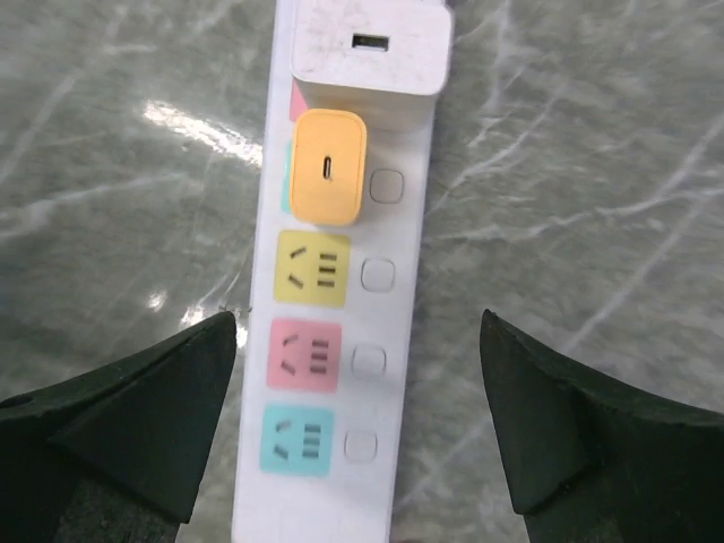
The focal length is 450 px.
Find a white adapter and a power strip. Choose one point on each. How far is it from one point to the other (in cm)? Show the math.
White adapter: pixel (370, 59), depth ~ 15.0 cm
Power strip: pixel (333, 282), depth ~ 21.0 cm
Difference across the image ~ 7.9 cm
Depth difference = 21.0 - 15.0 = 6.0 cm
Straight-line distance = sqrt(difference across the image**2 + depth difference**2) = sqrt(7.9**2 + 6.0**2) = 9.9 cm
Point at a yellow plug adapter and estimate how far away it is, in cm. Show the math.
Location: (330, 136)
Edges: (324, 224), (331, 110)
Apparent span = sqrt((331 - 324)**2 + (224 - 110)**2) = 114 px
True span ~ 4.2 cm
Depth = focal length * true span / apparent span = 450 * 4.2 / 114 = 16.6 cm
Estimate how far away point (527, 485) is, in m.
0.10
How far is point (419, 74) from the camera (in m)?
0.15
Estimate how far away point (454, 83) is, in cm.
23.4
